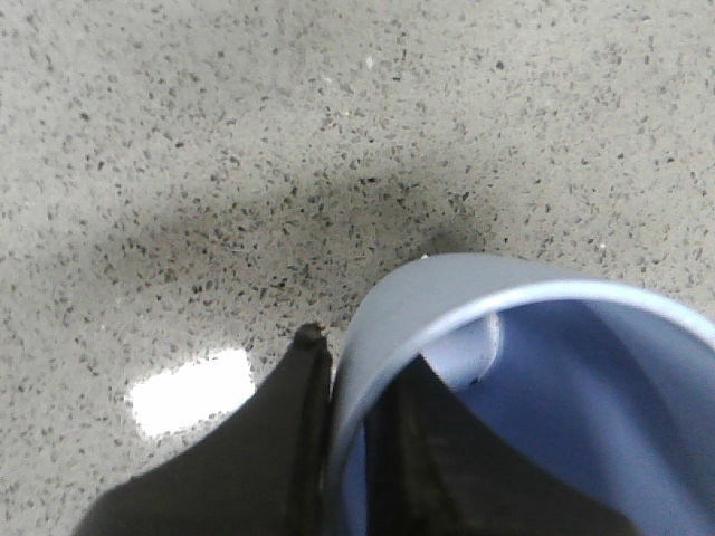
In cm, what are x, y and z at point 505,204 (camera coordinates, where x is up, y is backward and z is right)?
(1.4, -19.6, 5.3)

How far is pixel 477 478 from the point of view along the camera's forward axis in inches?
2.63

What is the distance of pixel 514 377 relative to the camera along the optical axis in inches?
7.19

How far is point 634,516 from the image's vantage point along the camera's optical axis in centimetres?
12.6

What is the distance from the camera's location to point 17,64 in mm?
177

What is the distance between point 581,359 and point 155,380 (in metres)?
0.135

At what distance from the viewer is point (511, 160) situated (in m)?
0.196

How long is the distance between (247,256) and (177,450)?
70 mm

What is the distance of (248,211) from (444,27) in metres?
0.093

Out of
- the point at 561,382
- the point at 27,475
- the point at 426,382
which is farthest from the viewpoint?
the point at 27,475

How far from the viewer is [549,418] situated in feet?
0.527

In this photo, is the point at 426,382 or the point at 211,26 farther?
the point at 211,26

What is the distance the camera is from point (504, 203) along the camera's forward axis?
7.73 inches

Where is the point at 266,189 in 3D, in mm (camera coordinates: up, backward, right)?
(18, -187, -31)

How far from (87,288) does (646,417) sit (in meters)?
0.167

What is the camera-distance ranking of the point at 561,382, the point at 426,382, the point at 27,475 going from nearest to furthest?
the point at 426,382, the point at 561,382, the point at 27,475

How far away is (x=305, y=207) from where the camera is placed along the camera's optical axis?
0.619 feet

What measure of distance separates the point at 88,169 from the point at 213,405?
3.50 inches

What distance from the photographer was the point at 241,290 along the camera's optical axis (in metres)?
0.187

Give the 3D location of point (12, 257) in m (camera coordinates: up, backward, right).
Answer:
(-0.005, -0.179, -0.112)

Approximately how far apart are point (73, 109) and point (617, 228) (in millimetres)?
192

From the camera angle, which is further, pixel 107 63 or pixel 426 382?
pixel 107 63
